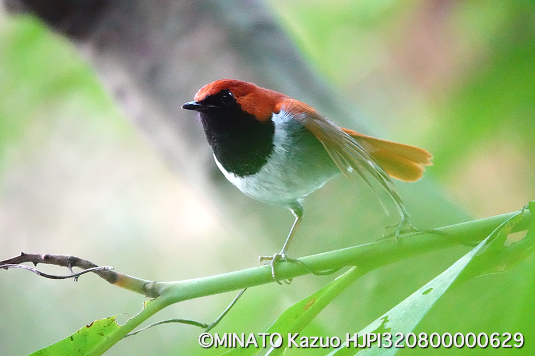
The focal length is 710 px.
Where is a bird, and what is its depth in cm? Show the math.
Position in the image: (294, 150)
Opposite edges: (182, 107), (419, 178)
Span in pixels = sqrt((419 - 182)^2 + (178 - 107)^2) = 247 px
True span ≈ 13.0 cm
Distance from the camera = focal length * true span / span in pixels = 710 * 13.0 / 247 = 37.4 cm
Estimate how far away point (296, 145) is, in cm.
37.9
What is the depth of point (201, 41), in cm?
45.3
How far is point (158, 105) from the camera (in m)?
0.457
